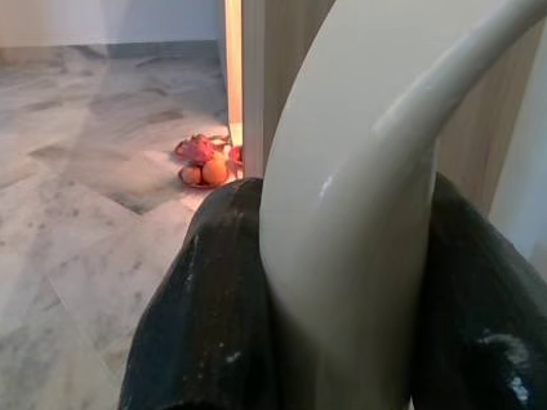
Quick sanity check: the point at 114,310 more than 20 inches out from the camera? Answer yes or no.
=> yes
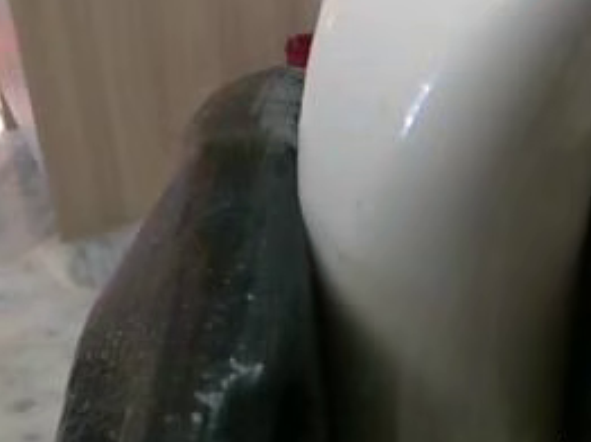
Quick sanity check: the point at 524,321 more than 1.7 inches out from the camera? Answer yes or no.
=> yes
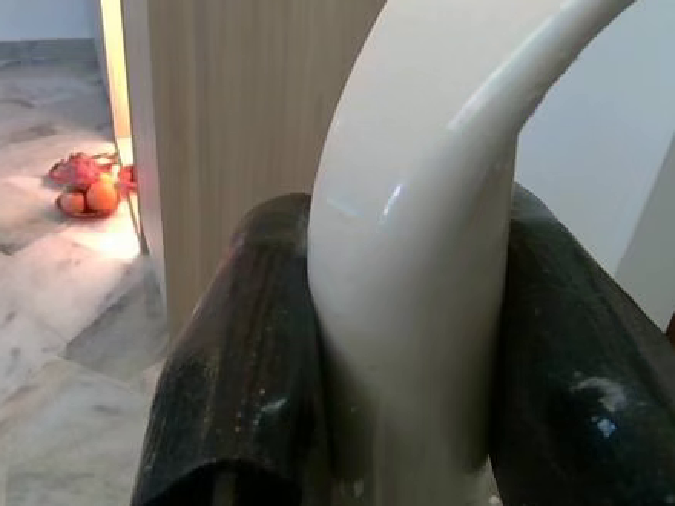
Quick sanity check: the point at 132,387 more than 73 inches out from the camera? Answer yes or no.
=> no
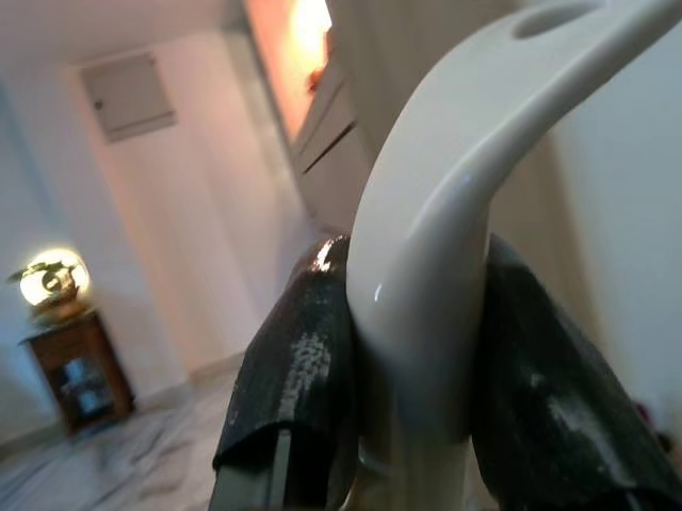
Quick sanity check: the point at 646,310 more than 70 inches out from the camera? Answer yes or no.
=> no
